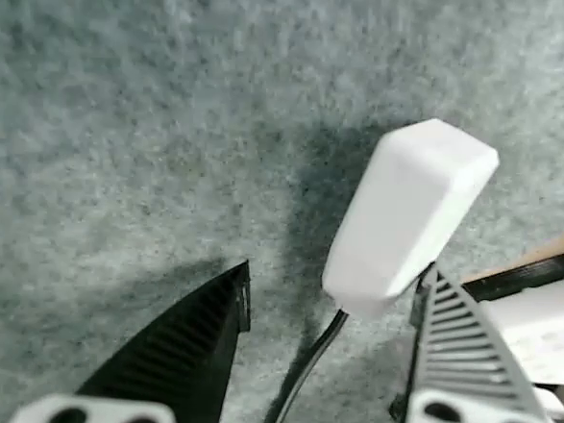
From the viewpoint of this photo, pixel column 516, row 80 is 11.3 centimetres away.
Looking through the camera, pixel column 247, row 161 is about 11.5 centimetres away.
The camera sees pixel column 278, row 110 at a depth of 10.8 centimetres.
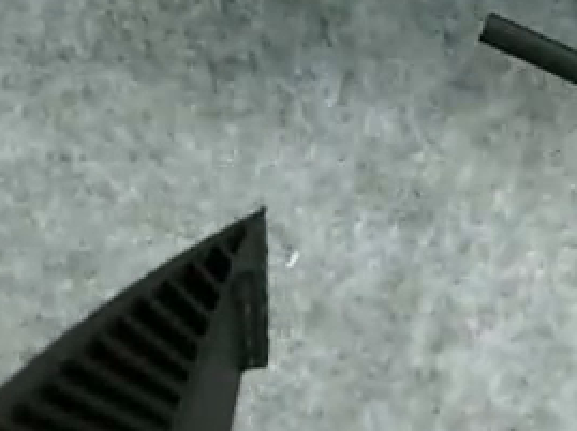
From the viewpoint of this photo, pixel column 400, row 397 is 17.1 centimetres away.
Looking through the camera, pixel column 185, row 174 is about 17.1 centimetres away.
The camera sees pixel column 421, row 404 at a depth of 17.1 centimetres.
